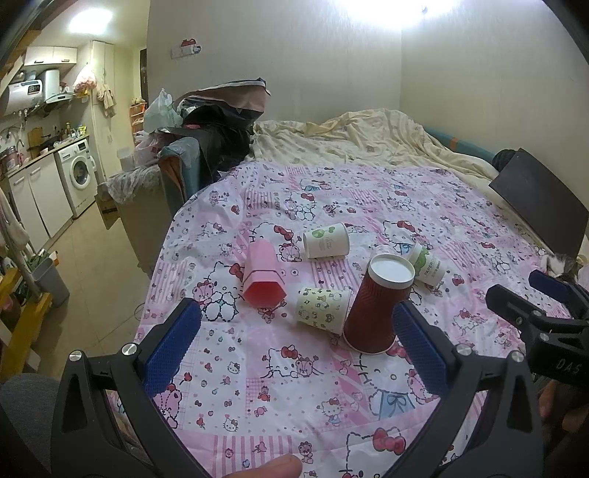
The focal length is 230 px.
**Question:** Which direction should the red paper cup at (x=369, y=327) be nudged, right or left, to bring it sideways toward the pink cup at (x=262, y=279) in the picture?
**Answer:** left

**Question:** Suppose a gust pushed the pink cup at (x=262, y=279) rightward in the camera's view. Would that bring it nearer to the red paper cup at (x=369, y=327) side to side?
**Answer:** yes

